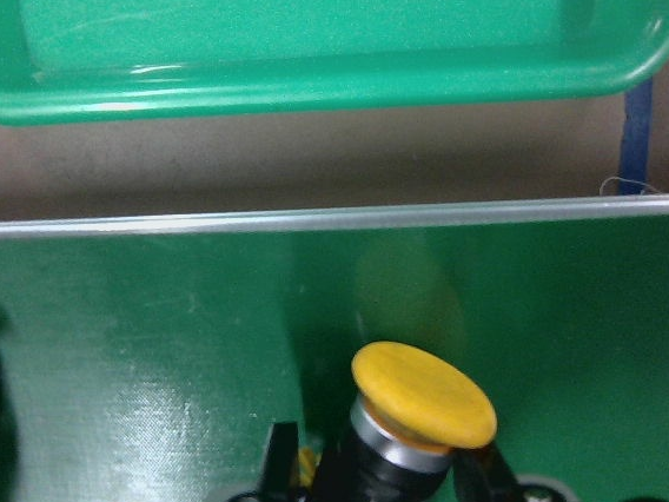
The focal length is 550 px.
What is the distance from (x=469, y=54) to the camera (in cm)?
19.2

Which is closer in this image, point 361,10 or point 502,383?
point 502,383

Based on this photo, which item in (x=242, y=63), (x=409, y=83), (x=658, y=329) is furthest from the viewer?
(x=242, y=63)

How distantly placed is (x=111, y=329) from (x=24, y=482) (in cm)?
5.9

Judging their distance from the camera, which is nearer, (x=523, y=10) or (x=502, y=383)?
(x=502, y=383)

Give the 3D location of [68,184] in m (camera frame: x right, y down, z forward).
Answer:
(-0.105, -0.026, 0.217)

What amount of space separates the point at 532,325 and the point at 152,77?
0.496 feet

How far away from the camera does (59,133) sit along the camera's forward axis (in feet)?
0.699

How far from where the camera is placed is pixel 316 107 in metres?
0.182

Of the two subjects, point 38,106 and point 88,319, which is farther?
point 38,106

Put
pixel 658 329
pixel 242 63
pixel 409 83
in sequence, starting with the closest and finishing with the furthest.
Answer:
1. pixel 658 329
2. pixel 409 83
3. pixel 242 63

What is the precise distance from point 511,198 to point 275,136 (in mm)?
94

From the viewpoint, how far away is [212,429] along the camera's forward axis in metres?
0.158

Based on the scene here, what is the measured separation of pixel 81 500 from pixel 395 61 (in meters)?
0.173

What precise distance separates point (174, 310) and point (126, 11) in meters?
0.120

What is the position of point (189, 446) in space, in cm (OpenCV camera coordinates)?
(-4.3, 5.7, 16.0)

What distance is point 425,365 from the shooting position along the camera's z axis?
143mm

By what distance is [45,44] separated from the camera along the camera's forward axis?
20.4 centimetres

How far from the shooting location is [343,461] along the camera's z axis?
0.140 m

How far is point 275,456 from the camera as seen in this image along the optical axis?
0.441ft

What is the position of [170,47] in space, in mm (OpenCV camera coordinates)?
(-61, -75, 203)

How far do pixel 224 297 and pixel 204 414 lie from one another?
0.118 feet

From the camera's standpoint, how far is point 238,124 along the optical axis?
209mm
